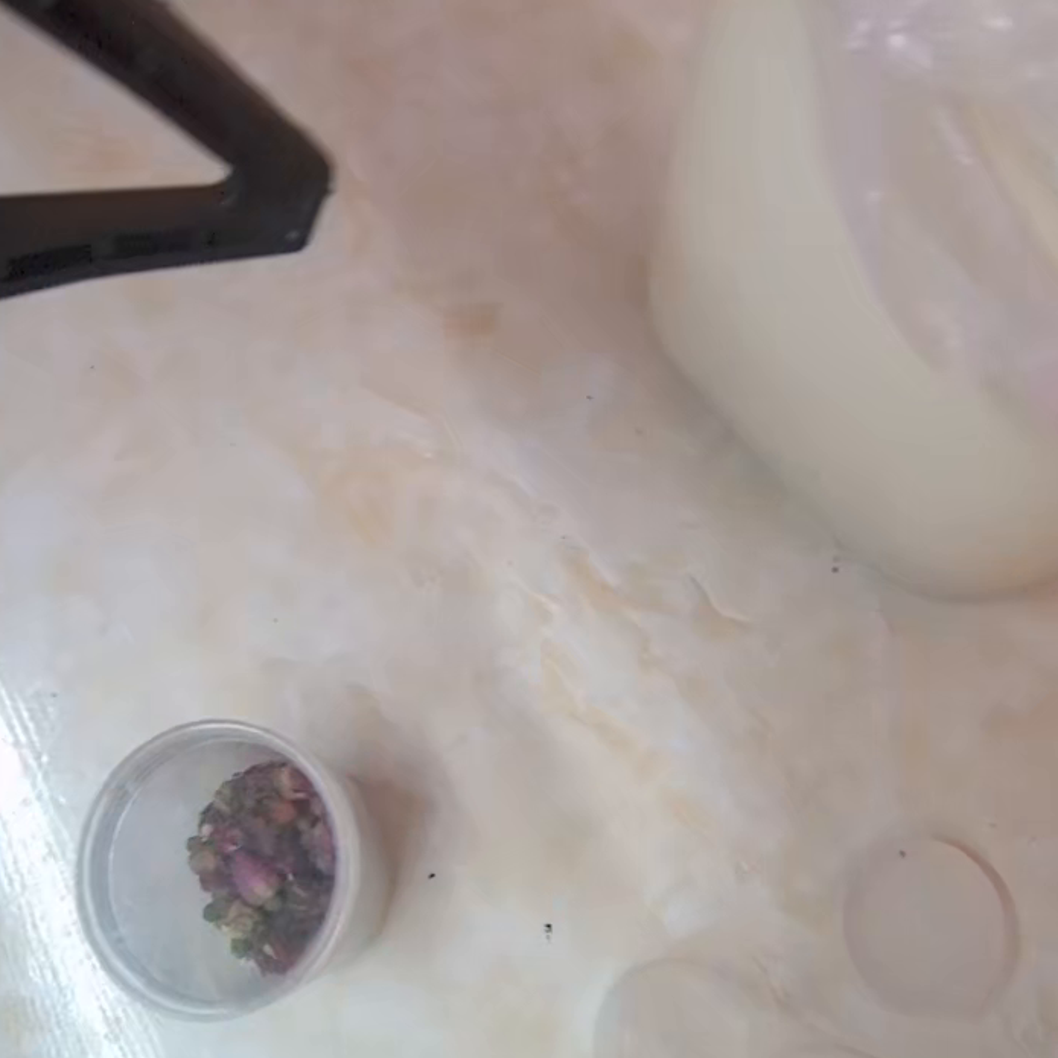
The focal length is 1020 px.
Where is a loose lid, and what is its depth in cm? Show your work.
Pixel: (933, 930)
Opposite edges: (839, 917), (1019, 933)
Size in pixels = sqrt((1019 - 839)**2 + (933 - 917)**2) = 181 px
True size ~ 6.1 cm
Distance = focal length * true size / size in pixels = 1020 * 6.1 / 181 = 34.4 cm
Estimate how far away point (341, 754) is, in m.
0.366
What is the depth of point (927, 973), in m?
0.348
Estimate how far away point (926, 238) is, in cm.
17.5
